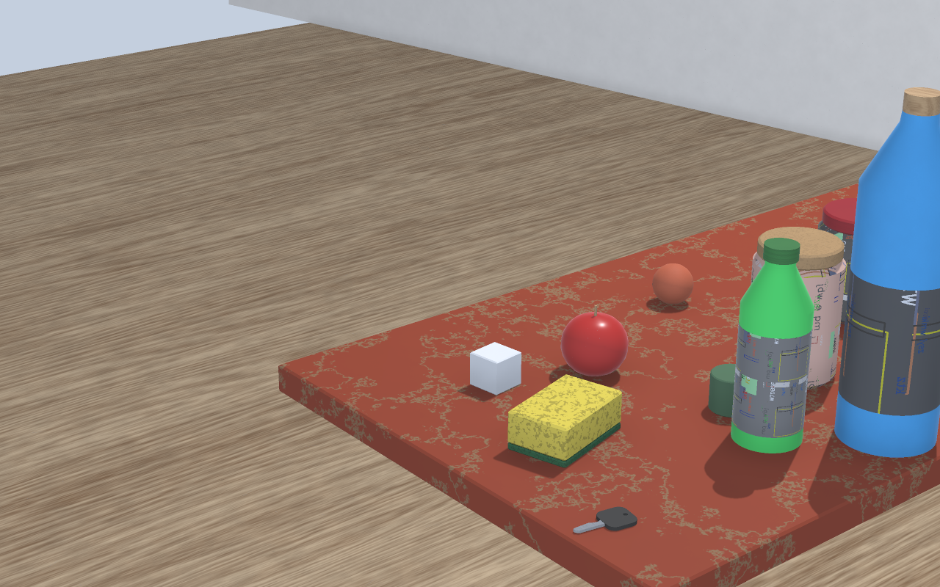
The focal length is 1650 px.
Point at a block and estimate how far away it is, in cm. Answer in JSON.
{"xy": [495, 368], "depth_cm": 151.5}
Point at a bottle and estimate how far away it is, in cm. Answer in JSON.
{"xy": [895, 293], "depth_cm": 136.1}
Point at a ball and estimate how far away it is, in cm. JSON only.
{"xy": [673, 283], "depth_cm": 170.1}
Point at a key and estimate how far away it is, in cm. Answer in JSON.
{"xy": [610, 520], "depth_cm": 131.0}
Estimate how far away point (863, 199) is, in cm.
136.2
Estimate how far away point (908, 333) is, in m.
1.371
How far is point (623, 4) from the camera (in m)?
5.545
